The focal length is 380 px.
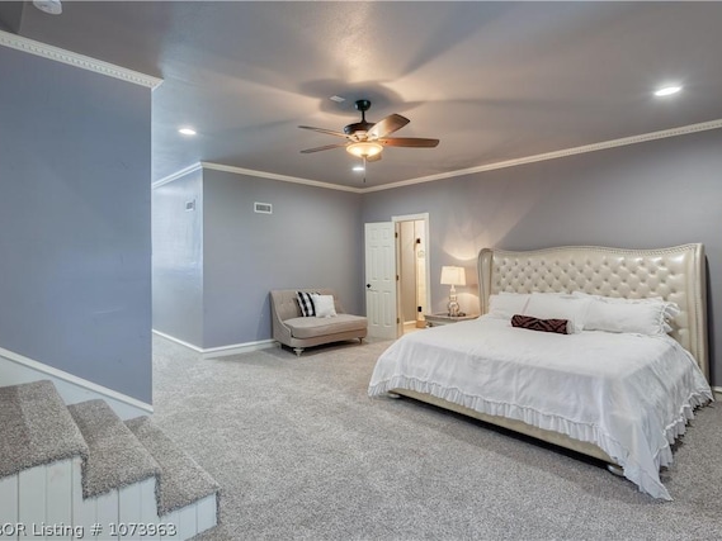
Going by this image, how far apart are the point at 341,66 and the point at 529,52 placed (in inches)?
49.5

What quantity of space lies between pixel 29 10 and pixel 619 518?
4279 mm

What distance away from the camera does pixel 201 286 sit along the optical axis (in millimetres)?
5381

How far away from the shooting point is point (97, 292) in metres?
2.66

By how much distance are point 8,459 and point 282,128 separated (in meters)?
3.34

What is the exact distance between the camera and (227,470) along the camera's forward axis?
252 centimetres

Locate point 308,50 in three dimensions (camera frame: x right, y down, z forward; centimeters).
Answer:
(-34, -144, 245)

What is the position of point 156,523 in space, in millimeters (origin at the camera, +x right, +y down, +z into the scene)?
(-1017, 1261, 1861)

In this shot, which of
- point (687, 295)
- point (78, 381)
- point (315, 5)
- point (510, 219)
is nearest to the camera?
point (315, 5)

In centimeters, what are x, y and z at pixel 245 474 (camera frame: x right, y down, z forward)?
(-76, 134, 247)

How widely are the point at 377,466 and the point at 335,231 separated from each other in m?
4.89

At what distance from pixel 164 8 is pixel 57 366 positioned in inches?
92.0

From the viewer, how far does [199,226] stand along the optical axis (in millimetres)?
5400

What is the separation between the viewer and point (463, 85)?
2.97m

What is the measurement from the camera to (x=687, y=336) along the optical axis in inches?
150

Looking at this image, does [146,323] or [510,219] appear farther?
[510,219]

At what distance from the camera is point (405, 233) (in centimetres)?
739

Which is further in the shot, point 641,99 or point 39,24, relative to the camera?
point 641,99

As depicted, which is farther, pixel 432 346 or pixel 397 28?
pixel 432 346

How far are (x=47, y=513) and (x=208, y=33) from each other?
8.71 feet

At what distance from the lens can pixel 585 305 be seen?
402cm

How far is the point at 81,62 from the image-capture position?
261 centimetres

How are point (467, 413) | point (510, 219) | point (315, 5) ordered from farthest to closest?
point (510, 219), point (467, 413), point (315, 5)
